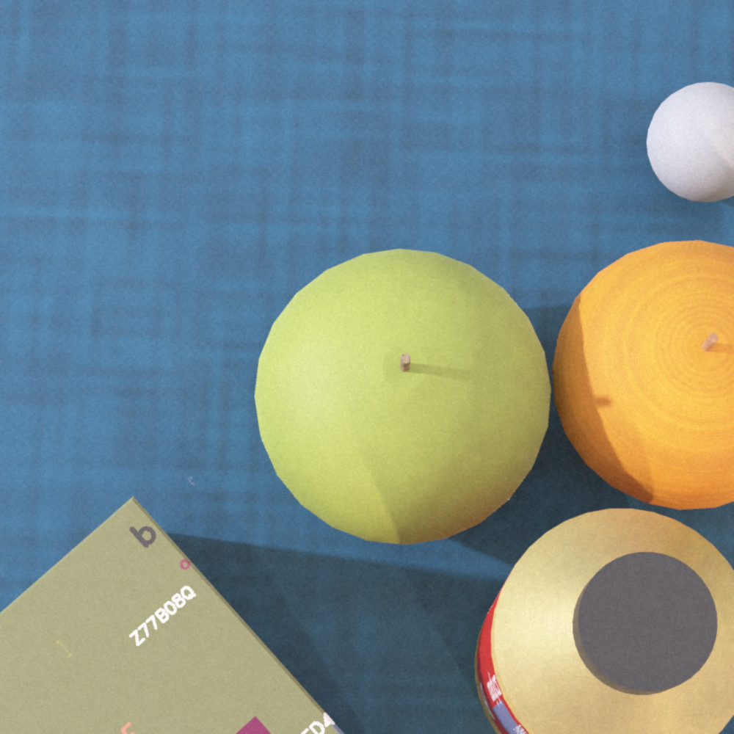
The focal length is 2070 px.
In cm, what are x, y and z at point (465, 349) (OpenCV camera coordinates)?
(2.5, -0.4, 52.3)

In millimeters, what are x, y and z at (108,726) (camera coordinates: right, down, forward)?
(-63, 88, 508)

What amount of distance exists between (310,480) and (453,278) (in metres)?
0.064

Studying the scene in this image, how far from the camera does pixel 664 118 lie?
1.909ft

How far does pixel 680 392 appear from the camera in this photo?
526 millimetres

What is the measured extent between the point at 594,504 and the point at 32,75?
208mm

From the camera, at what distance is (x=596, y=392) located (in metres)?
0.536

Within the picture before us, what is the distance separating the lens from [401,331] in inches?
20.56

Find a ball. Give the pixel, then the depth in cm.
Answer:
(695, 142), 57.5 cm

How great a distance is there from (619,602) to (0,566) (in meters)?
0.209

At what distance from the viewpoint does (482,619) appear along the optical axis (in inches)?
22.78

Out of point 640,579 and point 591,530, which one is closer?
point 640,579

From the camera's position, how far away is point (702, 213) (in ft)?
1.981

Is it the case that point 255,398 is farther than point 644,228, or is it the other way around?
point 644,228

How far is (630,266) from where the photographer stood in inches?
21.47

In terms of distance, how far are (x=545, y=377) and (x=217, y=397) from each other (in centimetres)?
10.2

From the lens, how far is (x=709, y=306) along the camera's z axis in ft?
1.739

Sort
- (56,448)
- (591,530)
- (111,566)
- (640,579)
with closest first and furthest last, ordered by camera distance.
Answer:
1. (640,579)
2. (591,530)
3. (111,566)
4. (56,448)
